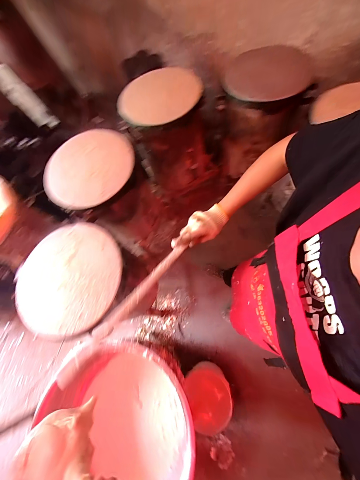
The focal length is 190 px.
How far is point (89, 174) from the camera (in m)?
0.749
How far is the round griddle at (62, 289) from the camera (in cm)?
64.9
